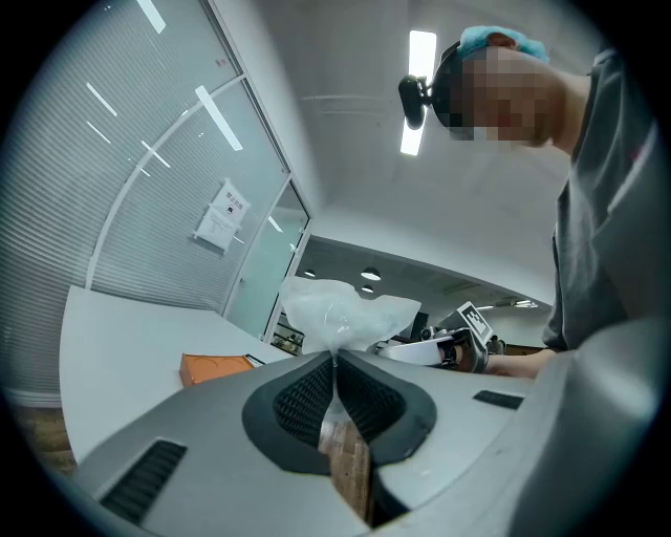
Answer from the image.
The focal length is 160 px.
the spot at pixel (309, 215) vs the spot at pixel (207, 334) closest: spot at pixel (207, 334)
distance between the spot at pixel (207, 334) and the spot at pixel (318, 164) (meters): 2.46
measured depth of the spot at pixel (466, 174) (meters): 1.95
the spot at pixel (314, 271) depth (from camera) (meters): 5.84
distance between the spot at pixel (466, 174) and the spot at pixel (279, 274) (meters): 3.41
